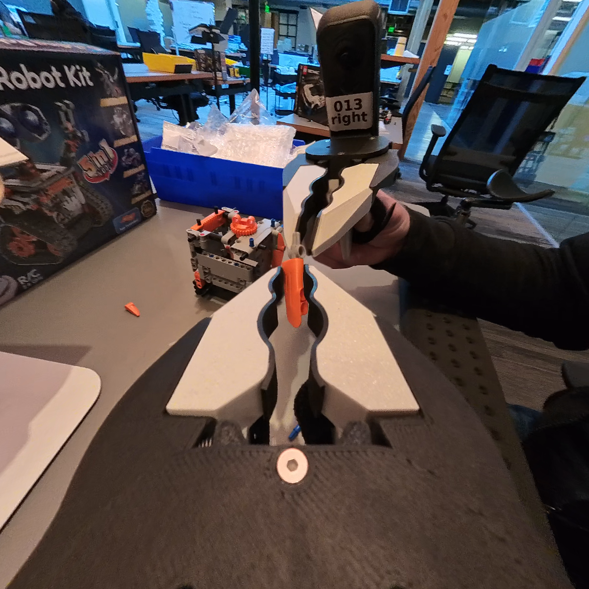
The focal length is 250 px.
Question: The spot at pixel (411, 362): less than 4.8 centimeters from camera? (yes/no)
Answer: no

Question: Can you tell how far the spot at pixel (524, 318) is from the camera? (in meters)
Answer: It's about 0.305 meters away.

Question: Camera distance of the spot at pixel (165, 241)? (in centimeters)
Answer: It's about 41.3 centimeters away.

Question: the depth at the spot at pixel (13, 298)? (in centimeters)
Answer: Close to 29.7 centimeters.

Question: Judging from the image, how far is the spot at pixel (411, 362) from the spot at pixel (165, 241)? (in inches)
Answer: Just about 17.1 inches.

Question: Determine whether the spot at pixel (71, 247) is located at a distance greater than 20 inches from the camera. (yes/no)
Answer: no

